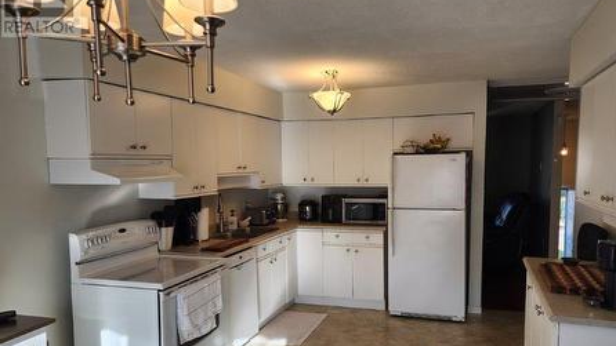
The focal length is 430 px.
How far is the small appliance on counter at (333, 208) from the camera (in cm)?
509.4
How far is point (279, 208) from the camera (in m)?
5.34
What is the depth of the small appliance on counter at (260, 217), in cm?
490.0
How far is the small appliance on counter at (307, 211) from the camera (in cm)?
519.9
